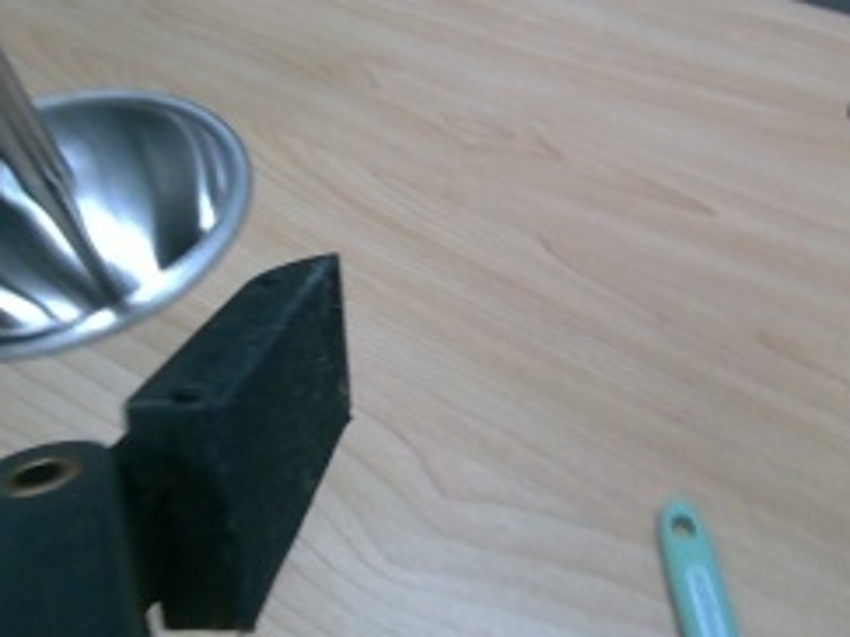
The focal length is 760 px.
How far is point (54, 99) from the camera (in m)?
0.351
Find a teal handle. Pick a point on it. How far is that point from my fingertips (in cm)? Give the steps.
Where the fingertips would meet: pixel (600, 296), depth ≈ 11.2 cm
Teal handle: pixel (697, 596), depth ≈ 21.3 cm
Forward = object depth - fingertip depth = 21.3 - 11.2 = 10.1 cm
Right of the fingertips ≈ 3.5 cm
Down from the fingertips ≈ 9.0 cm
Total distance = √(forward² + right² + down²) = √(10.1² + 3.5² + 9.0²) = 14.0 cm
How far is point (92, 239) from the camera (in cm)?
29.2
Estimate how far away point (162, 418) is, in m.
0.064
